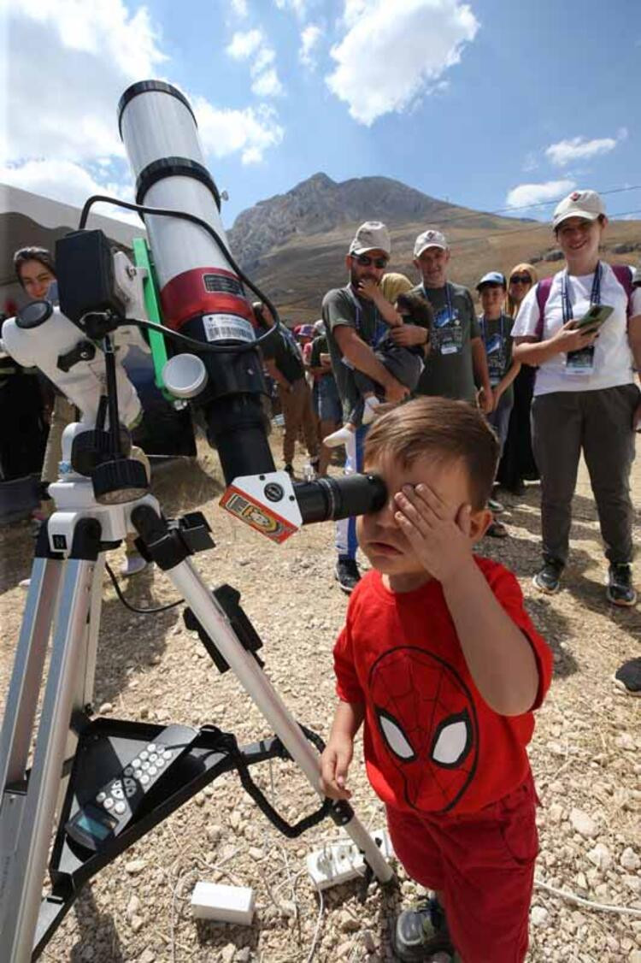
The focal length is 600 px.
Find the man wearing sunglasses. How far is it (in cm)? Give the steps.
Location: (357, 353)
Edges: (345, 590), (366, 221)
Size in pixels = √((366 - 345)² + (590 - 221)²) = 370 px
Real size ≈ 158.1 cm
Distance from the camera = focal length × real size / size in pixels = 600 × 158.1 / 370 = 256.4 cm
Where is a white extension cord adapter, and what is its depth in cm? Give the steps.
Location: (344, 860)
Edges: (309, 873), (390, 841)
Size in pixels = √((390 - 309)² + (873 - 841)²) = 87 px
Real size ≈ 21.6 cm
Distance from the camera = focal length × real size / size in pixels = 600 × 21.6 / 87 = 149.0 cm
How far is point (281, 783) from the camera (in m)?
1.794
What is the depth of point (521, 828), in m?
1.140
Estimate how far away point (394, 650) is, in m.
1.126
